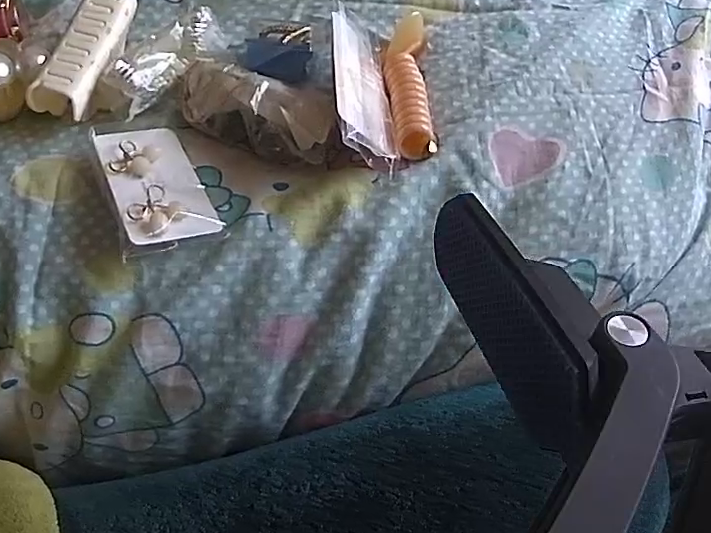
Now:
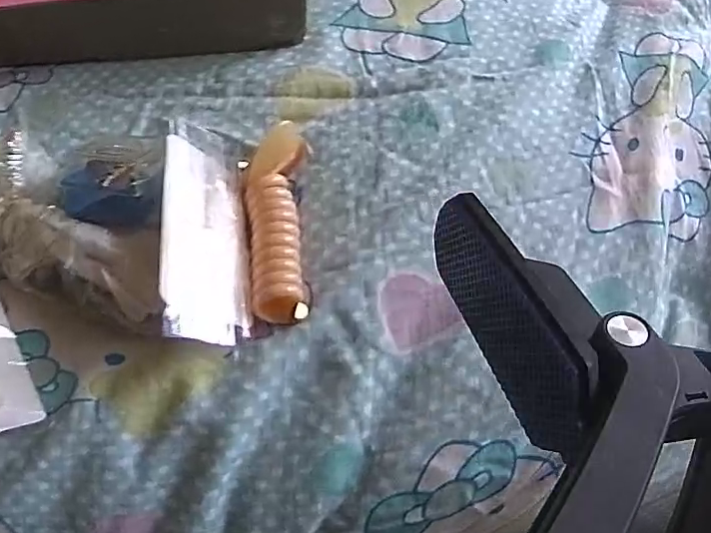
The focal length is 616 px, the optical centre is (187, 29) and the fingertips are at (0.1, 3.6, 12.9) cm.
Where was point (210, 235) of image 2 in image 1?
[366, 86]
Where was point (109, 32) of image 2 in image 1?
out of view
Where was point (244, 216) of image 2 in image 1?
[384, 81]
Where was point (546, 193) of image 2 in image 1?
[610, 90]
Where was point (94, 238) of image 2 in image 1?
[271, 85]
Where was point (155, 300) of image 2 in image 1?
[324, 129]
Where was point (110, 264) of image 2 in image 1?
[286, 104]
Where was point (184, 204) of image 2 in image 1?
[348, 57]
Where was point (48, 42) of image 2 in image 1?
out of view
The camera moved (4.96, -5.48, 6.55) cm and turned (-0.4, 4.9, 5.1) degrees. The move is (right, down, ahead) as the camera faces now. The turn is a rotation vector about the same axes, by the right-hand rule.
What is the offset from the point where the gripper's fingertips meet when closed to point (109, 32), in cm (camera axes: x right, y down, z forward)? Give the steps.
Same point in image 1: out of view, so can't triangulate
Estimated depth ≈ 28.5 cm
Right of the camera = (x - centre x) * depth / focal length = (109 - 187) * 28.5 / 616 = -3.6 cm
Down from the camera = (y - centre y) * depth / focal length = (32 - 29) * 28.5 / 616 = 0.1 cm
From the fingertips = (right, down, depth) - fingertips = (-3.6, 0.1, 28.5) - (0.1, 3.6, 12.9) = (-3.7, -3.5, 15.6) cm
Is that point where the fingertips would close? no
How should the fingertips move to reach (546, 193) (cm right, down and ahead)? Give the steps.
Same point in image 1: (610, 90)
Lens distortion: too large to triangulate
Estimated depth ≈ 20.8 cm
Right of the camera ≈ 14.3 cm
Down from the camera ≈ 6.5 cm
From the fingertips = (right, down, depth) - fingertips = (14.3, 6.5, 20.8) - (0.1, 3.6, 12.9) = (14.2, 2.9, 7.9) cm
Is that point where the fingertips would close? no
